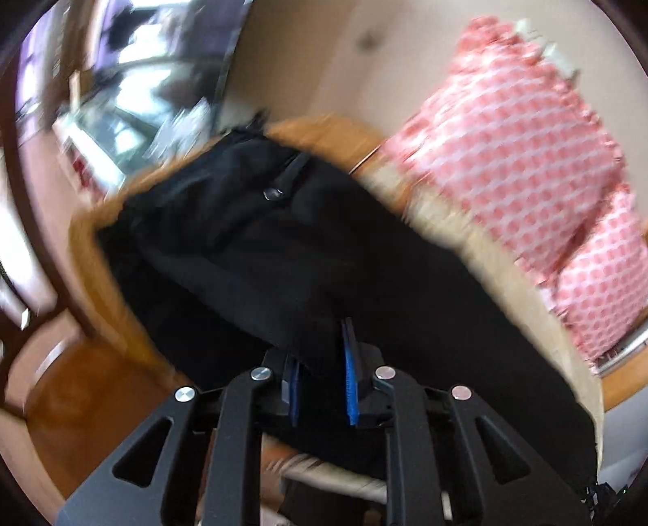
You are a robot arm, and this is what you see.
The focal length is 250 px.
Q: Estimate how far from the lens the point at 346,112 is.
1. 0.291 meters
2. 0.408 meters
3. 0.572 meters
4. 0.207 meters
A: 3. 0.572 meters
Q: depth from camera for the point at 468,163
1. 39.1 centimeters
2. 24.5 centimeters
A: 1. 39.1 centimeters
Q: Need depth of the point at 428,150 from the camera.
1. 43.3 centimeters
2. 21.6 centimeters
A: 1. 43.3 centimeters
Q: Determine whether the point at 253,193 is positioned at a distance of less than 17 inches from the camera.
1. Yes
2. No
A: 1. Yes
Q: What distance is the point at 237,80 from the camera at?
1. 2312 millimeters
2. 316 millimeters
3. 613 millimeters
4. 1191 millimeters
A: 3. 613 millimeters
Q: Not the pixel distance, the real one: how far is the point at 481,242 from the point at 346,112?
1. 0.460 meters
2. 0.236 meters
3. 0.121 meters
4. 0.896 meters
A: 1. 0.460 meters
